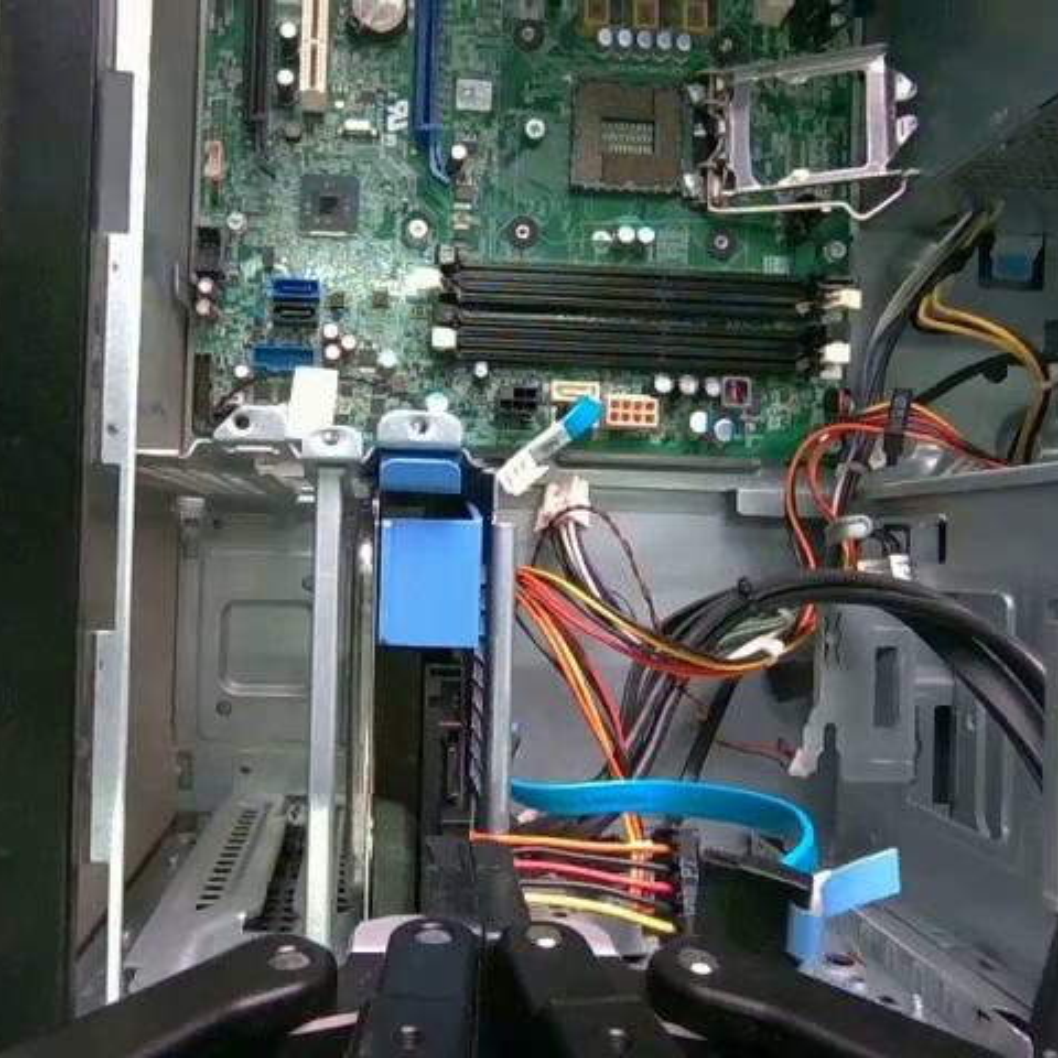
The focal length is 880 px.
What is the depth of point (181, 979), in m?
0.100
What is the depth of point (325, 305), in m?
0.320
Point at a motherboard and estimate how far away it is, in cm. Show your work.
Position in the image: (455, 214)
Opposite edges: (197, 229), (849, 229)
Size in pixels = 849 − 197 = 652 px
True size ≈ 24.4 cm
Distance = focal length × true size ÷ size in pixels = 880 × 24.4 ÷ 652 = 32.9 cm
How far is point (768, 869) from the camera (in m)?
0.134
